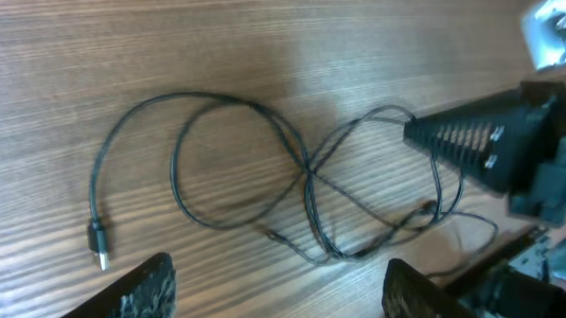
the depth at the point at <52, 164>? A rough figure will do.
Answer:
Somewhere near 22 cm.
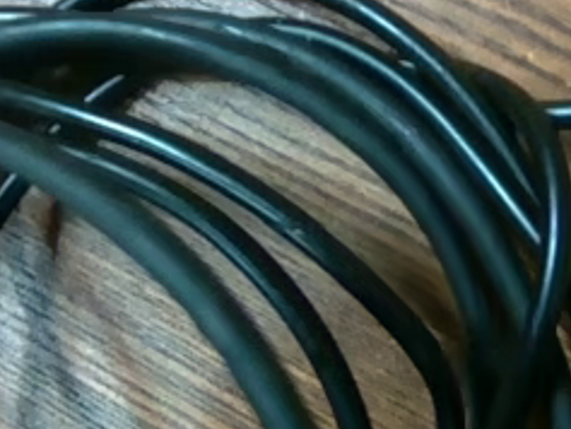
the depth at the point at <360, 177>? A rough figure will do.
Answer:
Somewhere near 10 cm.
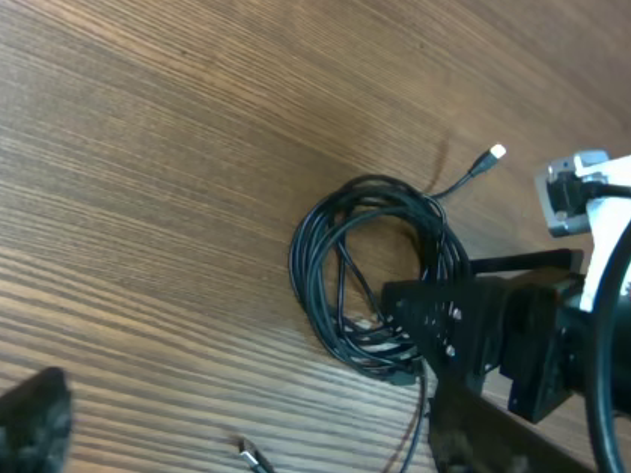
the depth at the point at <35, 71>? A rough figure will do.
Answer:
Somewhere near 23 cm.
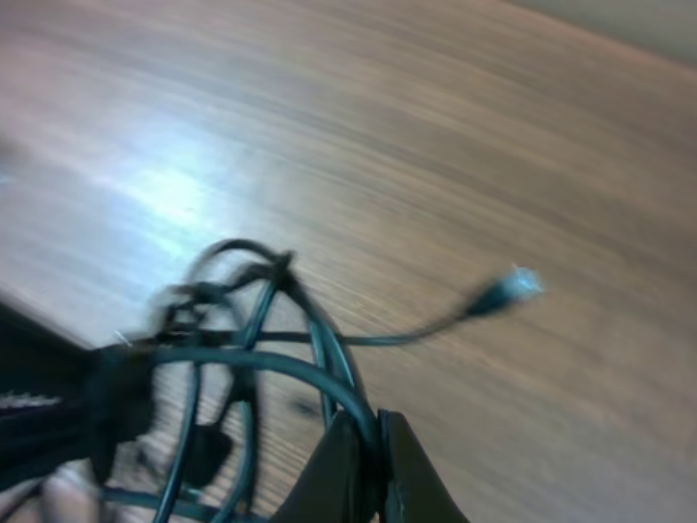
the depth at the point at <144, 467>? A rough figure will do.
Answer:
Somewhere near 40 cm.
